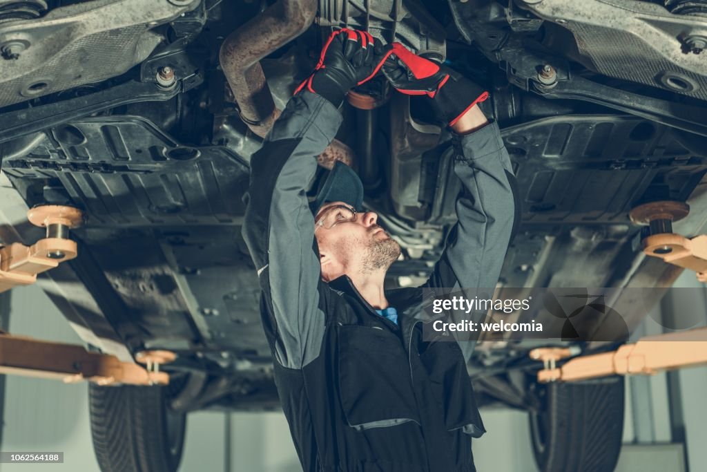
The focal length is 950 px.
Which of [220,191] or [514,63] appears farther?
[220,191]

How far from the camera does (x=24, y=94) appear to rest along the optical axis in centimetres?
279

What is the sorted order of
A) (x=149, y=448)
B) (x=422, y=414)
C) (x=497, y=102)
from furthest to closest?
(x=149, y=448) > (x=497, y=102) > (x=422, y=414)

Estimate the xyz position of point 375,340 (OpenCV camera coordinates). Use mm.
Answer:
(62, 296, 2707)

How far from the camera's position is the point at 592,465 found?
491 centimetres

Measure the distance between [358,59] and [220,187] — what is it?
1.01 m

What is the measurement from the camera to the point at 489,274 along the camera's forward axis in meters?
2.93

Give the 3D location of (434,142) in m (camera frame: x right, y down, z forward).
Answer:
(0.27, -0.31, 3.13)

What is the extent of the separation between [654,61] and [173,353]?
2.79m

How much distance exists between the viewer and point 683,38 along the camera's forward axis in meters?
2.62

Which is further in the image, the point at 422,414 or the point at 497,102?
the point at 497,102

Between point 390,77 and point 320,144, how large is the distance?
0.31 meters

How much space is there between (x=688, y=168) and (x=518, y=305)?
111 centimetres

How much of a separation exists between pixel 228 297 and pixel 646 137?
1921 mm

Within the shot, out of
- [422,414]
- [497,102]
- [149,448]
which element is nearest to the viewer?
[422,414]

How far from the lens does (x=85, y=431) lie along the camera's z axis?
7.98 m

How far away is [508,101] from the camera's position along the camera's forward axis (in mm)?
3100

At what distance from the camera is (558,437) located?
495 centimetres

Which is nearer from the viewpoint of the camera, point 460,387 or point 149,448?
point 460,387

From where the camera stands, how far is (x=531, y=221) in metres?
3.64

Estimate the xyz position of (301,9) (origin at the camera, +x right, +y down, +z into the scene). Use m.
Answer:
(-0.14, -0.61, 2.55)

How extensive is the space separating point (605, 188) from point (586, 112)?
0.45 meters

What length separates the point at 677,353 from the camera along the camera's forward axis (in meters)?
4.04
